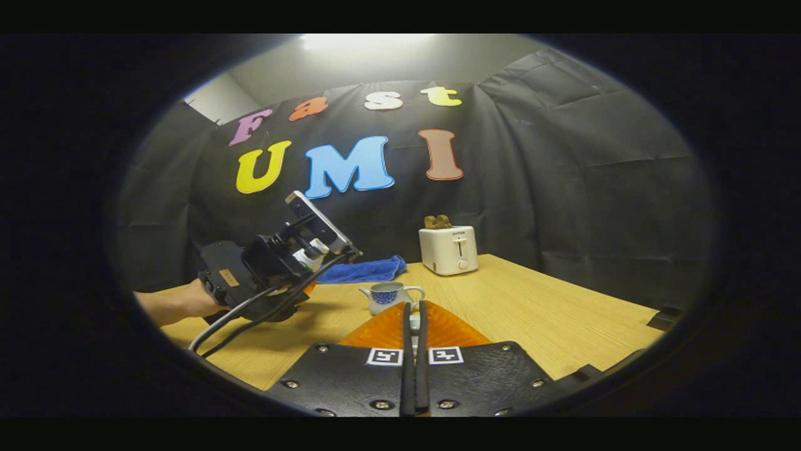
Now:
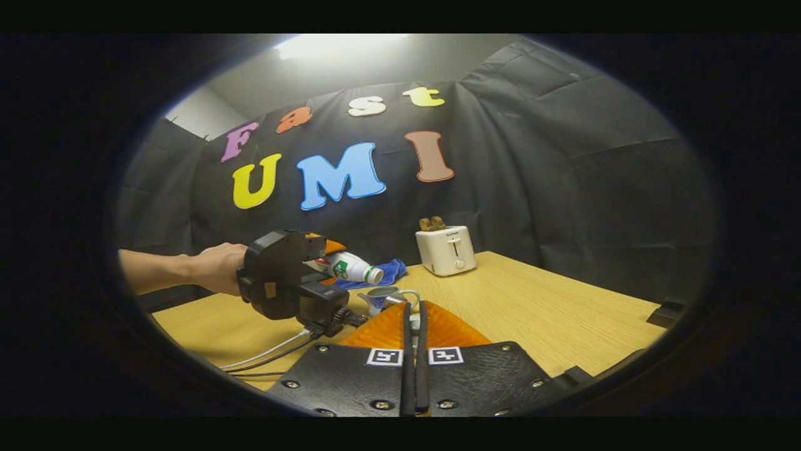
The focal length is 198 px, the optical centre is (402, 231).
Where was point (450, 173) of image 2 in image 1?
[460, 173]
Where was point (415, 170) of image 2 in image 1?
[425, 167]
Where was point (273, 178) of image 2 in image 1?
[280, 165]
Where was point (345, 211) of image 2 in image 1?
[349, 203]
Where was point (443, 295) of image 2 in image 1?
[444, 295]
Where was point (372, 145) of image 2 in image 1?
[384, 139]
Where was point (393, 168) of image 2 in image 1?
[403, 164]
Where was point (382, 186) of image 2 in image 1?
[390, 181]
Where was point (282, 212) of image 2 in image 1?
[285, 198]
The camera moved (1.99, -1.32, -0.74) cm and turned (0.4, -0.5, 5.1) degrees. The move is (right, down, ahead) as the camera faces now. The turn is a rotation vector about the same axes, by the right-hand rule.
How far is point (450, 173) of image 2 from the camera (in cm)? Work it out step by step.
Same point in image 1: (460, 173)
Lens distortion: too large to triangulate
Estimated depth ≈ 75.3 cm
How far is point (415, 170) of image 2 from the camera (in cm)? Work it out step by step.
Same point in image 1: (425, 167)
Lens distortion: too large to triangulate
Estimated depth ≈ 75.3 cm
